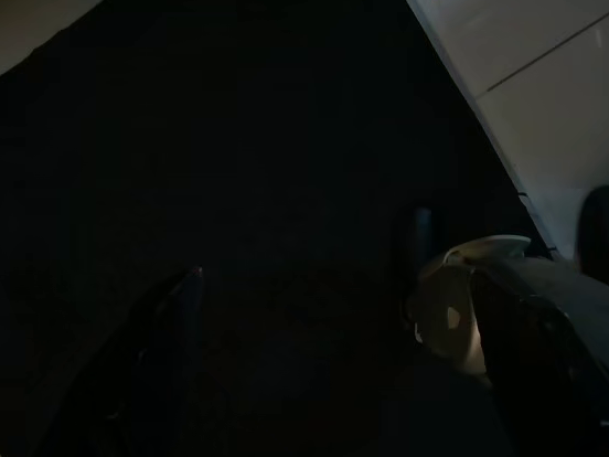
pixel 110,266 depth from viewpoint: 62.2 cm
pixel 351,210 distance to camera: 61.4 cm
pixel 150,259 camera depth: 62.0 cm
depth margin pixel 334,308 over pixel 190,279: 51.5 cm
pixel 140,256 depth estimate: 62.1 cm
